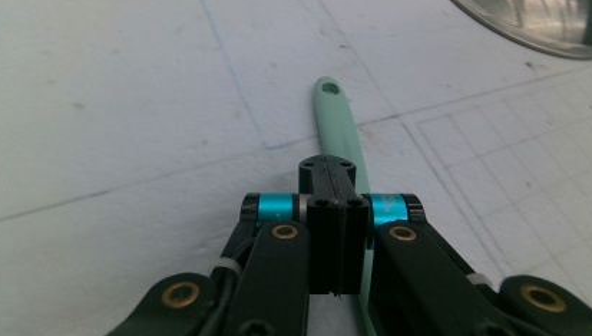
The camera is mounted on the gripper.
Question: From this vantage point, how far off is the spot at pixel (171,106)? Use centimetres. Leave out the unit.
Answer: 12.6

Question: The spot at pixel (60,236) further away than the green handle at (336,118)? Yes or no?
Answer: no

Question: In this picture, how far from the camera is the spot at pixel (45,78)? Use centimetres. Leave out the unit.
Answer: 12.3

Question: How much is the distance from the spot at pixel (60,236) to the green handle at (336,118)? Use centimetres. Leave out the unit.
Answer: 10.8

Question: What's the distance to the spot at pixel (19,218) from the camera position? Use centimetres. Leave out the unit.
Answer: 9.6

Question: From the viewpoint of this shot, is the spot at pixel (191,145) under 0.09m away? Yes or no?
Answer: no

